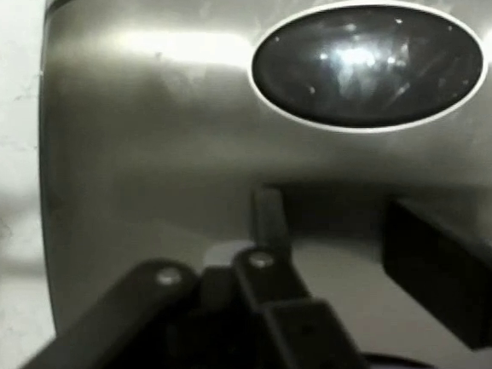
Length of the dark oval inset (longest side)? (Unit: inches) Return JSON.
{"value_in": 2.3}
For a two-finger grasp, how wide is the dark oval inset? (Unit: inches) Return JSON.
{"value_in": 1.2}
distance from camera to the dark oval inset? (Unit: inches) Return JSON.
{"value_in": 6.3}
